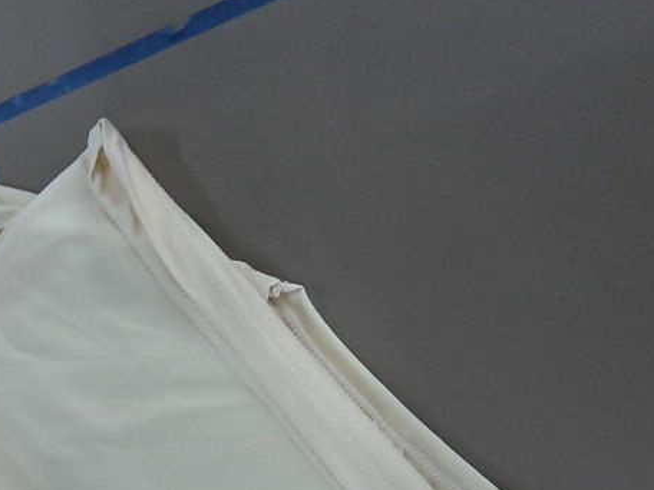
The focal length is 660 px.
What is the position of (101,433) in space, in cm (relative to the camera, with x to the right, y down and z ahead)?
(-11.6, 9.7, 33.4)

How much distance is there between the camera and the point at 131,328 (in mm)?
325

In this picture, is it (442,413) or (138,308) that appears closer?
(442,413)

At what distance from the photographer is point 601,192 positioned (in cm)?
27.5

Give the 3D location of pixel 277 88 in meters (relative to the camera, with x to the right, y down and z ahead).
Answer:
(-0.023, -0.072, 0.304)

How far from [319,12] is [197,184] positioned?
0.317ft

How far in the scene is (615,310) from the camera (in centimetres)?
27.5

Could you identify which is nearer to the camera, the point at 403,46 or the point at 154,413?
the point at 403,46

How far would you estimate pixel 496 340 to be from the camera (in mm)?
287

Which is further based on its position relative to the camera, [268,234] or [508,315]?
[268,234]

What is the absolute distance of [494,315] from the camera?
0.287 meters

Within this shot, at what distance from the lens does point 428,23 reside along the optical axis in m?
0.288

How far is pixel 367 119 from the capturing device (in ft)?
0.971

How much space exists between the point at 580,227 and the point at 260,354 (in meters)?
0.151

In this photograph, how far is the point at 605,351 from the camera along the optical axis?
27.7 cm

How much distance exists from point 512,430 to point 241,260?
0.143m

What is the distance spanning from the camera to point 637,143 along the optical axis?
27.1 centimetres

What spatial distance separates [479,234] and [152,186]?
15.3 centimetres

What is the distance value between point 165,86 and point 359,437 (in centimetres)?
18.7

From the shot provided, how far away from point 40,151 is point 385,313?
0.631 feet

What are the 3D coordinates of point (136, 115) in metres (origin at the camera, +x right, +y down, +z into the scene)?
(-0.092, -0.063, 0.320)
